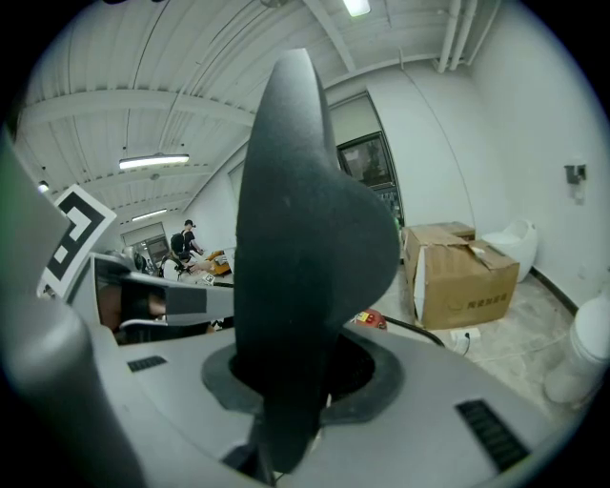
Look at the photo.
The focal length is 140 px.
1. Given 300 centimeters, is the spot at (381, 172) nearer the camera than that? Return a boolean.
True
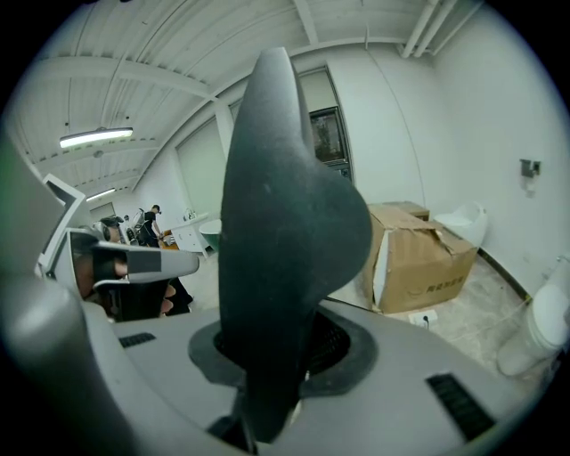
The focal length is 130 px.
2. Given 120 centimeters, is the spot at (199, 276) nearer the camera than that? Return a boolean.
False
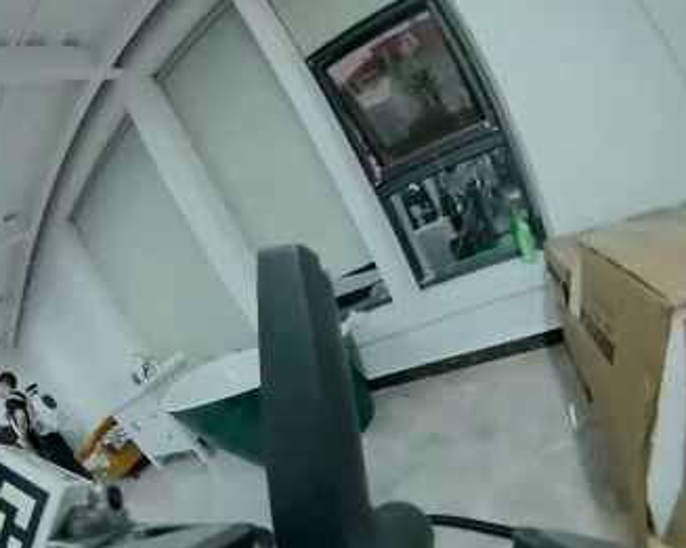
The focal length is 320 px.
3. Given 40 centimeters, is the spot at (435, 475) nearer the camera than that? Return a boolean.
False
